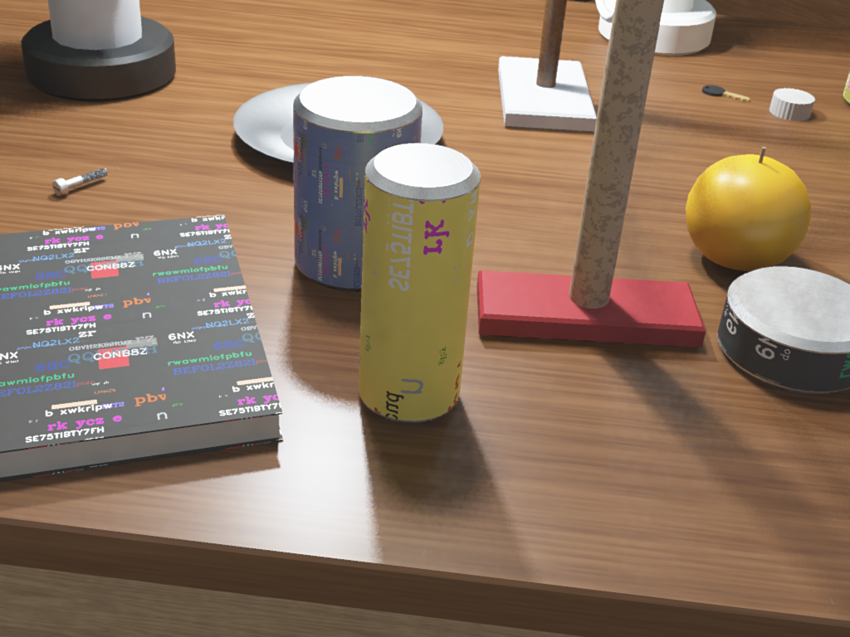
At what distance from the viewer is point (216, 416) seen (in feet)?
1.678

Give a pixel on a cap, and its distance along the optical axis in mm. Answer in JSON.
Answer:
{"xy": [792, 104], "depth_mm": 900}

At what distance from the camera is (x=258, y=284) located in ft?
2.115

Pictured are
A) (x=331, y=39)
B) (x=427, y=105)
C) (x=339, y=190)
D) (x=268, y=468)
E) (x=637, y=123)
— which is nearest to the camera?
(x=268, y=468)

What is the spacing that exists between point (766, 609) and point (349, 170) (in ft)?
1.022

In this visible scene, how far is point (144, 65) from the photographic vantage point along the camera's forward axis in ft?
2.805

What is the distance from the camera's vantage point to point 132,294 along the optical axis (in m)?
0.595

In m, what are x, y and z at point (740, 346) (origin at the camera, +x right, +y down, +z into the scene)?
(0.174, 0.015, 0.590)

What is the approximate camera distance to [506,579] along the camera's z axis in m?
0.461

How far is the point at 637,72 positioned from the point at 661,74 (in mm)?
468

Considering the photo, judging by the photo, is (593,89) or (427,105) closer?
(427,105)

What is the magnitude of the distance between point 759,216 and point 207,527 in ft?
1.236

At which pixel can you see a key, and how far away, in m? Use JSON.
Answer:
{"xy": [721, 92], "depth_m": 0.944}

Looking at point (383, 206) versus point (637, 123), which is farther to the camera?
point (637, 123)

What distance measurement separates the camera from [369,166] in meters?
0.488

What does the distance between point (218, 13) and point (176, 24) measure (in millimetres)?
51

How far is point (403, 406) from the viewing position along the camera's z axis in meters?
0.533

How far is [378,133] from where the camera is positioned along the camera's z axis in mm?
584

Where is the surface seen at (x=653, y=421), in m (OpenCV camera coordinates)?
(0.119, 0.054, 0.557)
